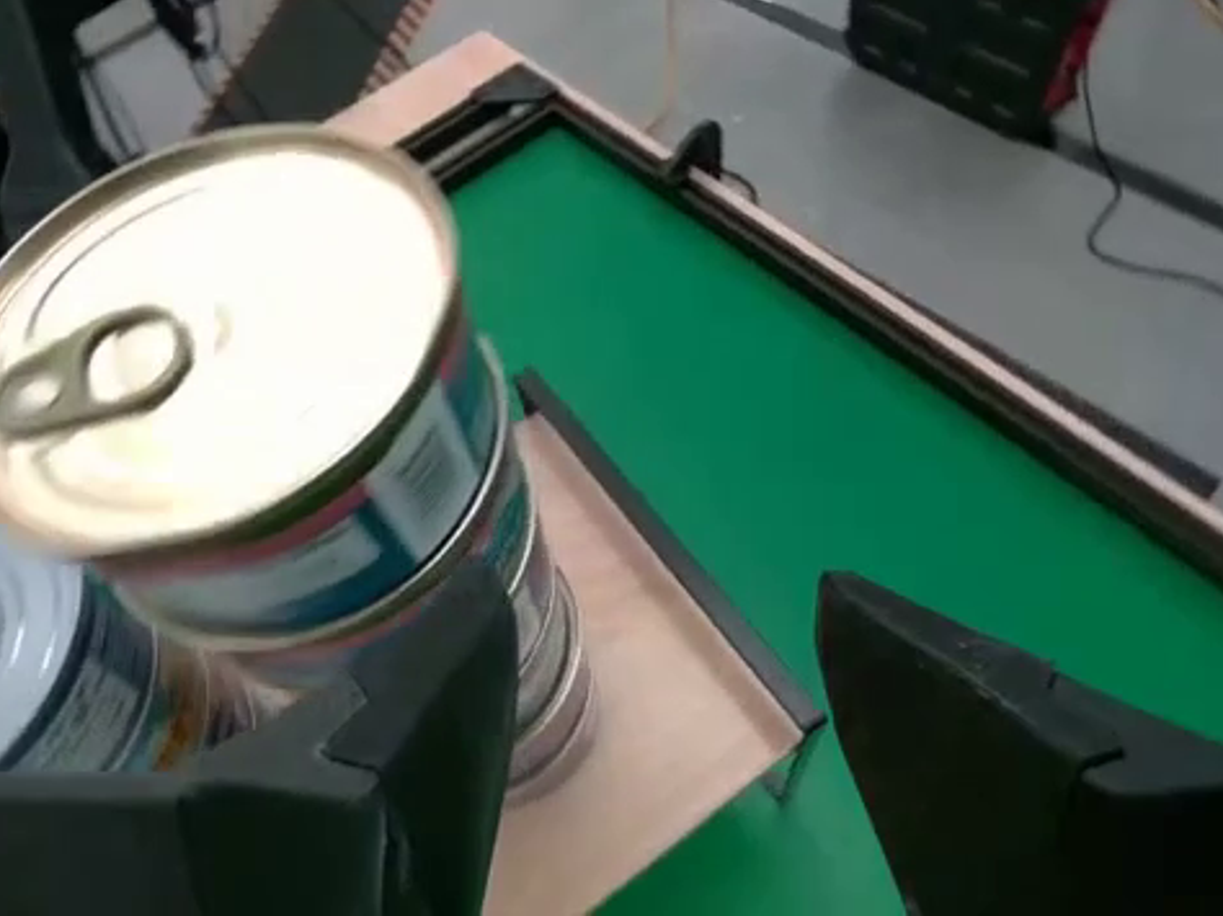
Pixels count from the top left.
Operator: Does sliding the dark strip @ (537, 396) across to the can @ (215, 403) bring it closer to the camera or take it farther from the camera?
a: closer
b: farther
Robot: a
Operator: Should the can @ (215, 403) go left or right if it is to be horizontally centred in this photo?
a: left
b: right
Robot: b
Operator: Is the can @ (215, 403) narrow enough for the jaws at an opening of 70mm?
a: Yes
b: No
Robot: b
